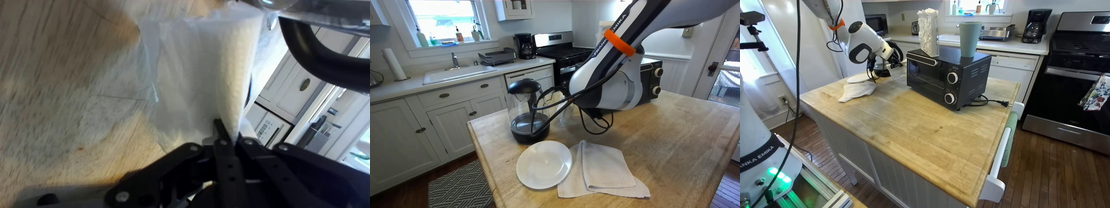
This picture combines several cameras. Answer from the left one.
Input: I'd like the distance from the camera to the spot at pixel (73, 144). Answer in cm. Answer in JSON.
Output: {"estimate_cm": 20}
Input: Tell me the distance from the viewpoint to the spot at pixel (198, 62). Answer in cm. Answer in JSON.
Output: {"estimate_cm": 15}
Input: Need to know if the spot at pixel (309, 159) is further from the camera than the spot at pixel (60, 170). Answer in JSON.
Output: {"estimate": false}
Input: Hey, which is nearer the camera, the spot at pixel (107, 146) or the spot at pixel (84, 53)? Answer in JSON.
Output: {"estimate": "spot at pixel (84, 53)"}
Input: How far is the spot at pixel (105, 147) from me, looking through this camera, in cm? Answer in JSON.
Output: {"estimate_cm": 23}
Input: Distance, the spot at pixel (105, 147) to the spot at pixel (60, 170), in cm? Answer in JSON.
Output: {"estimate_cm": 5}
